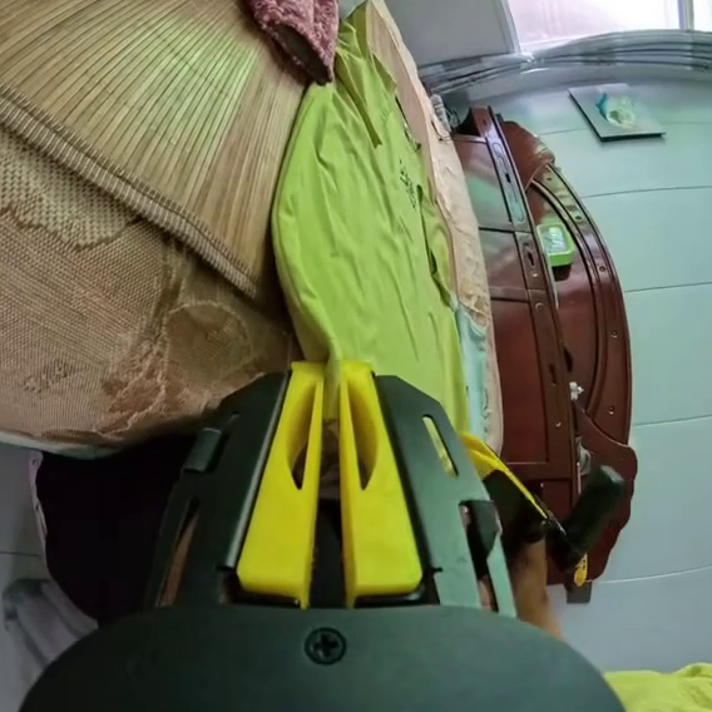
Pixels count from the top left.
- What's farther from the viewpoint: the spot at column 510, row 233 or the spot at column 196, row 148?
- The spot at column 510, row 233
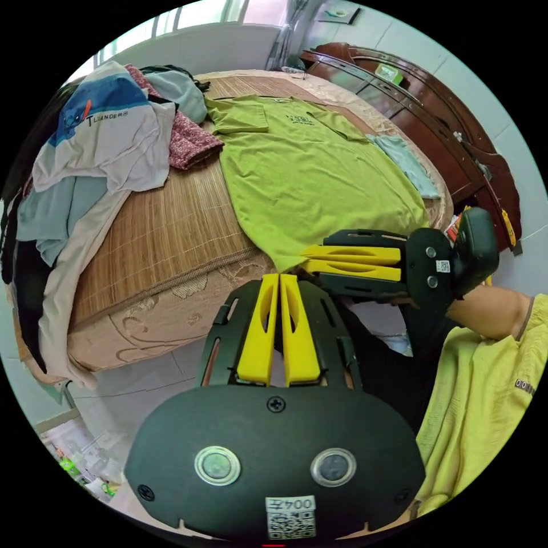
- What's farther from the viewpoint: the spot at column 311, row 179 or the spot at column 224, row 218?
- The spot at column 311, row 179
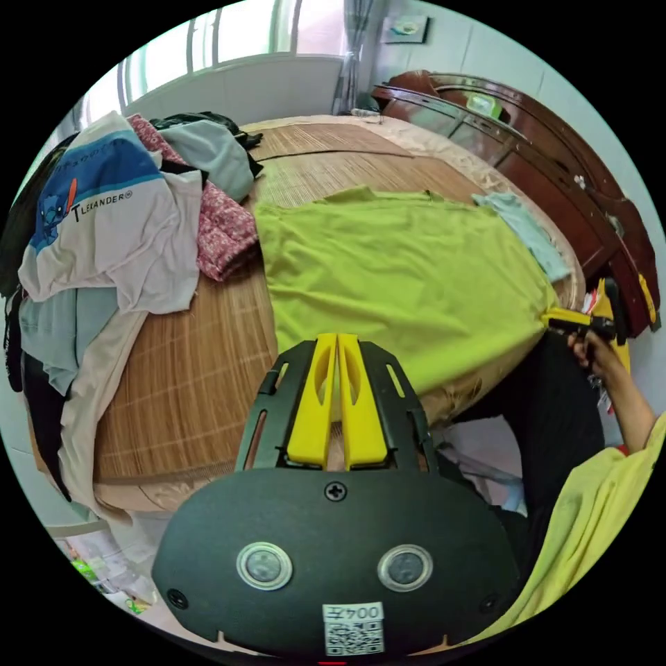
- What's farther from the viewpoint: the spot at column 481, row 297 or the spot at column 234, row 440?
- The spot at column 481, row 297
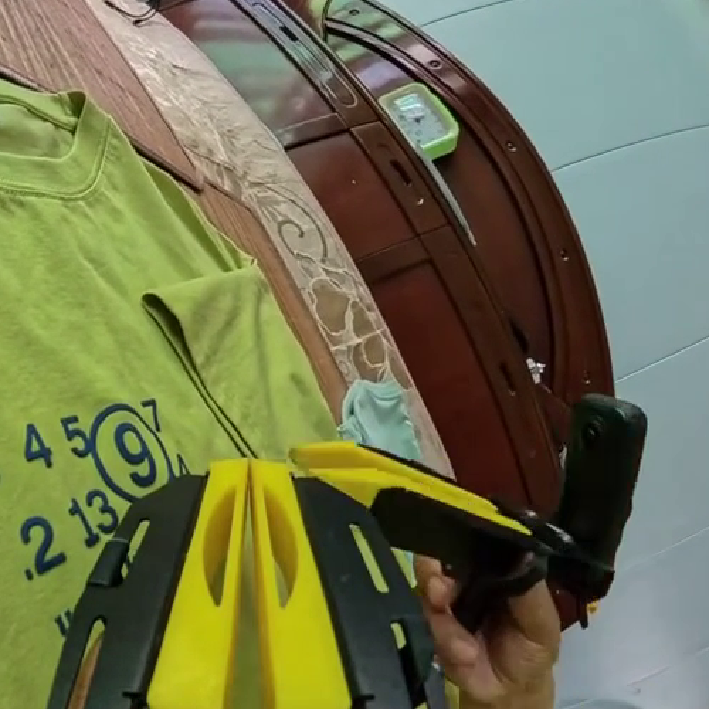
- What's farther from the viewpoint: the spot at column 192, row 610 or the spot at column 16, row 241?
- The spot at column 16, row 241
